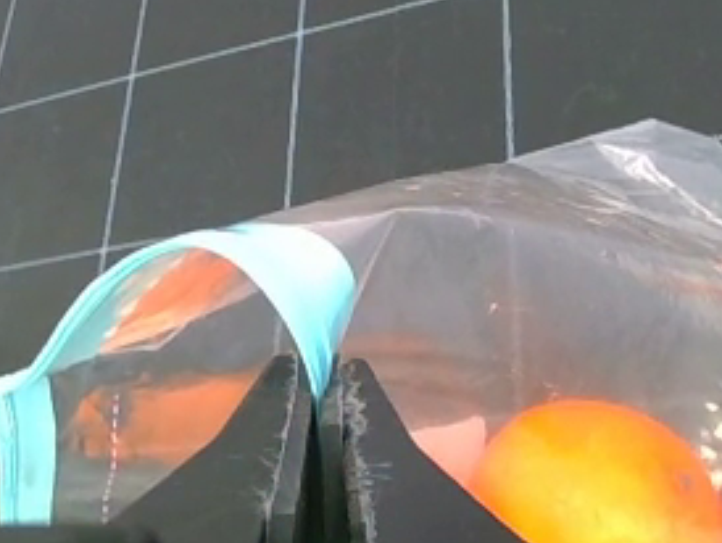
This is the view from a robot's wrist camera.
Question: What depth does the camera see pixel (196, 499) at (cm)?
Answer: 9.1 cm.

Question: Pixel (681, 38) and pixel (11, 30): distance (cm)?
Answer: It's about 40.3 cm.

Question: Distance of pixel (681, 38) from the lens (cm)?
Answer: Roughly 44.2 cm.

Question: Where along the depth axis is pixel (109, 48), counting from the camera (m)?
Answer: Somewhere near 0.587 m.

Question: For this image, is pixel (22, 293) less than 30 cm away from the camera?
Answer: No

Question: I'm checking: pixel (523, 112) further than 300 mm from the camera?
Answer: Yes

